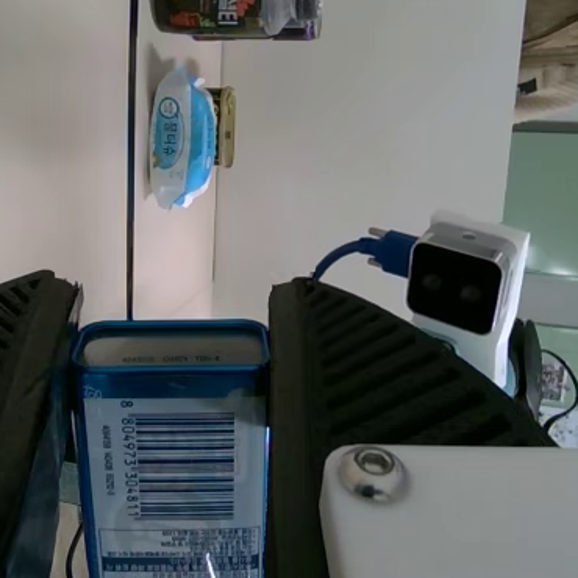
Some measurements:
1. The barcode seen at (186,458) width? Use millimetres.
18 millimetres
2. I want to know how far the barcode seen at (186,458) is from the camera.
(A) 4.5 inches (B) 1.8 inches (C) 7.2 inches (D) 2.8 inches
A
